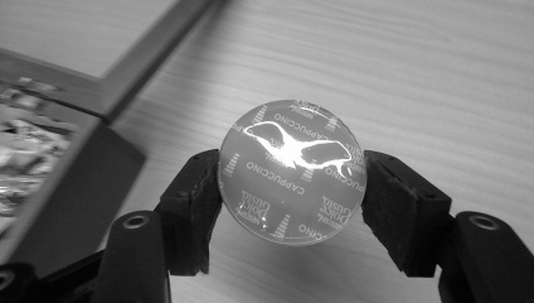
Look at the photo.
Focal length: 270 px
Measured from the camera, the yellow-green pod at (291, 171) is 8.4 cm away.
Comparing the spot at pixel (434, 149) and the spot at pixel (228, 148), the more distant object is the spot at pixel (434, 149).
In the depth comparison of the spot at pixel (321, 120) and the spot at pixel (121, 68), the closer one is the spot at pixel (321, 120).
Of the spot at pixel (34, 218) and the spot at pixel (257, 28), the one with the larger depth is the spot at pixel (257, 28).
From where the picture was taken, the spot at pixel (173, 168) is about 17.2 cm away.
